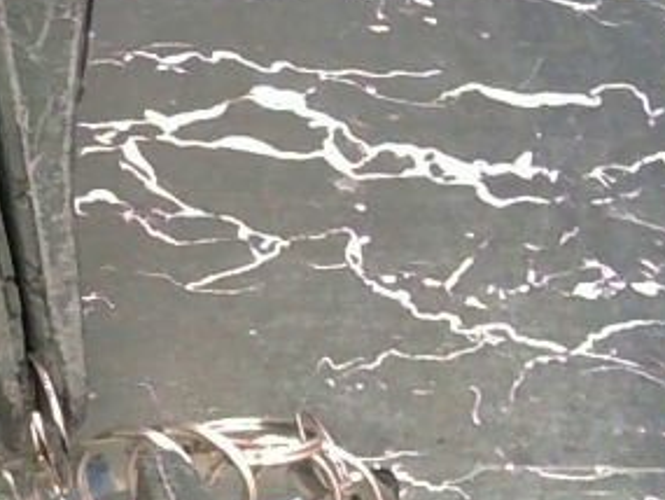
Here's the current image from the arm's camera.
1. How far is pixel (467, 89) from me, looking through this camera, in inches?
16.9 inches, roughly.
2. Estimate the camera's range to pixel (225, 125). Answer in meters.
Approximately 0.386 meters.
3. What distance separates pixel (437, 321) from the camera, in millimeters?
353 millimeters.
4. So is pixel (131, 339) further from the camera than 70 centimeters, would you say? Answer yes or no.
no
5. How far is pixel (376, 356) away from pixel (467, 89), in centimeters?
Estimated: 13.7 centimeters.
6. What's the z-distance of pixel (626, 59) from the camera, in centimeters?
I'd say 46.2 centimeters.
